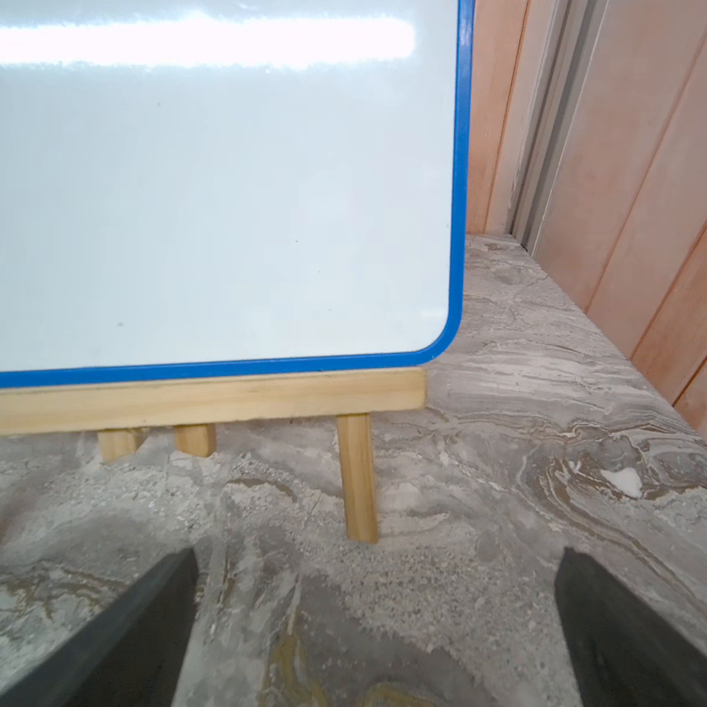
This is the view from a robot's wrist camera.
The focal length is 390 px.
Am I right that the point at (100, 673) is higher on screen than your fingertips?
No.

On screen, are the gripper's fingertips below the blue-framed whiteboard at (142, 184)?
Yes.

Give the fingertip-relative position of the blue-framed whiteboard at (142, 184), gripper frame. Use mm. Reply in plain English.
The arm brings its fingertips to the blue-framed whiteboard at (142, 184) by translating the gripper 87 millimetres left, 74 millimetres up and 88 millimetres forward.

